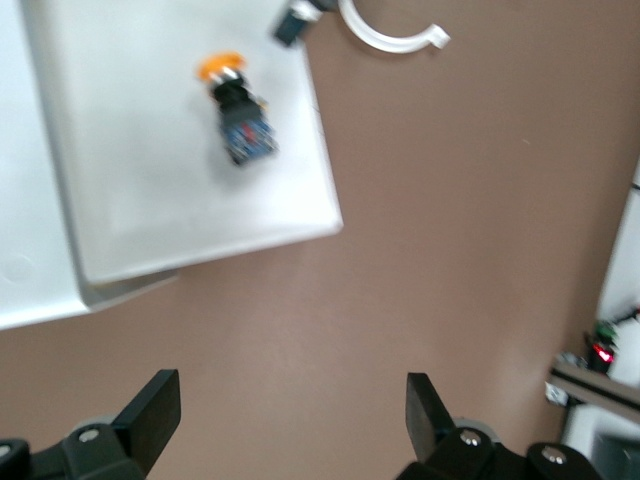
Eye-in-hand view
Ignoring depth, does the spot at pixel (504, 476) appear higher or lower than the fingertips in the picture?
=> lower
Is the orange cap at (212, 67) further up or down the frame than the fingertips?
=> up
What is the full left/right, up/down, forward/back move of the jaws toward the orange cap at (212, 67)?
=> left by 7.0 centimetres, up by 17.4 centimetres and forward by 14.6 centimetres
